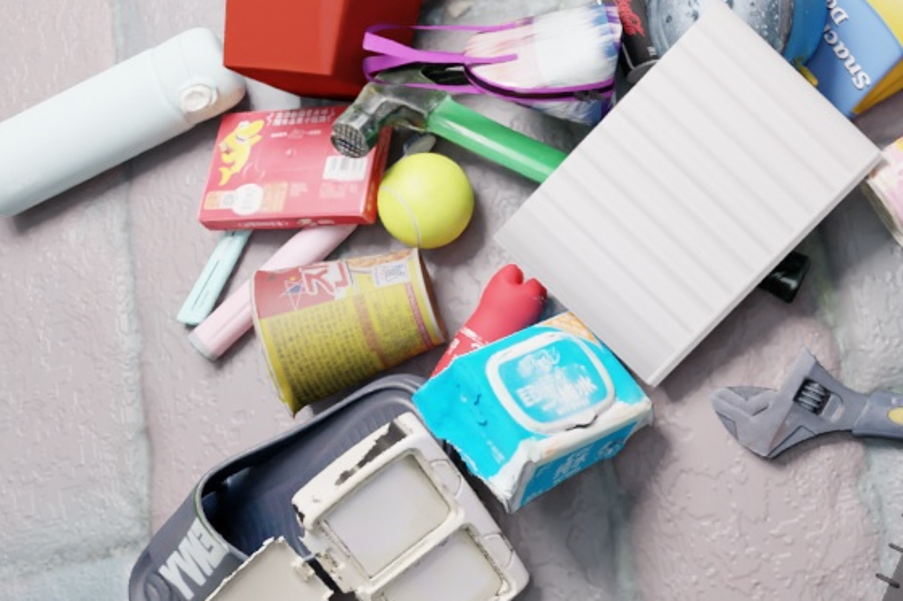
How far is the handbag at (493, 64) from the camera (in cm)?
98.7
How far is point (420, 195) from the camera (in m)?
0.982
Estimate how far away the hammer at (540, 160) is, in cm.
98.9
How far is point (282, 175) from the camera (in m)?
1.038
